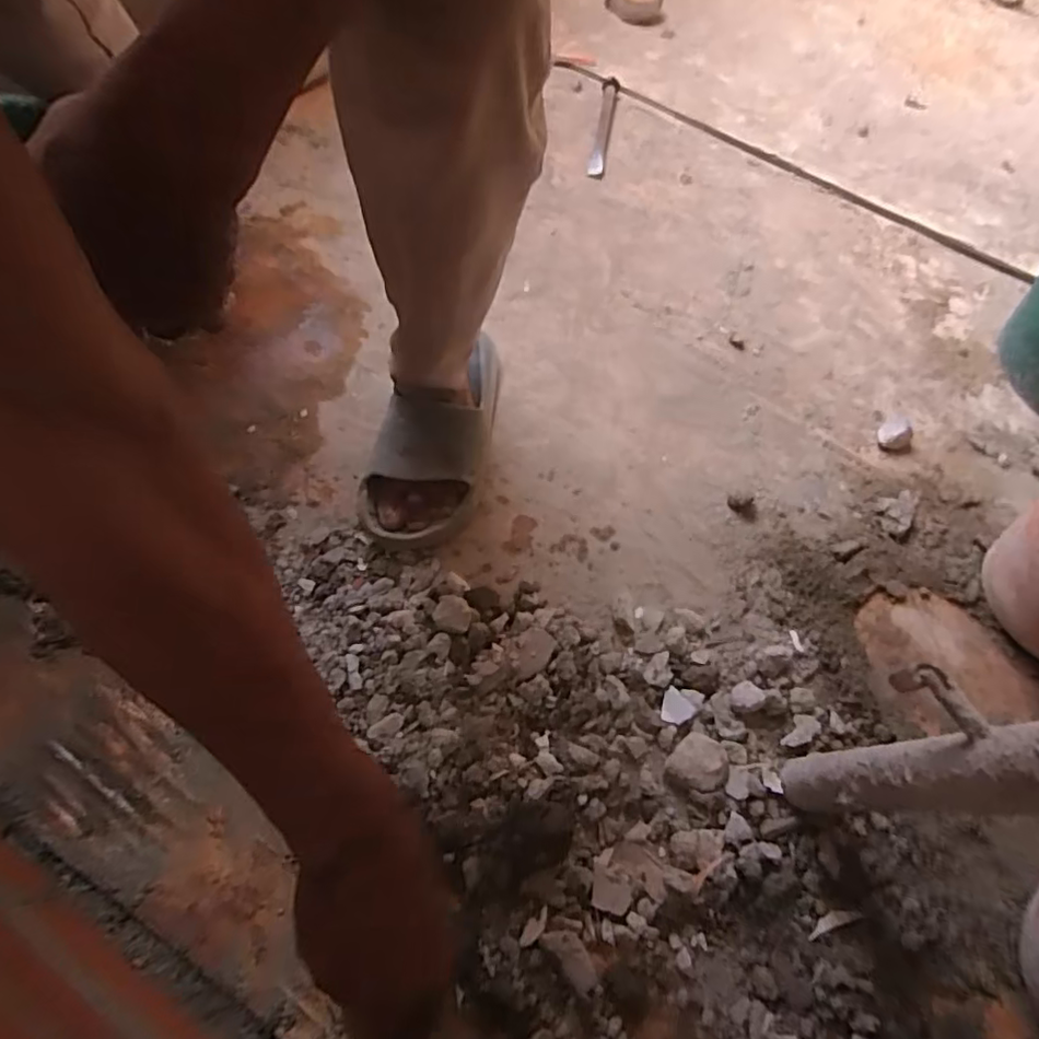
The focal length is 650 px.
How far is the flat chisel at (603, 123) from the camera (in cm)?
96.5
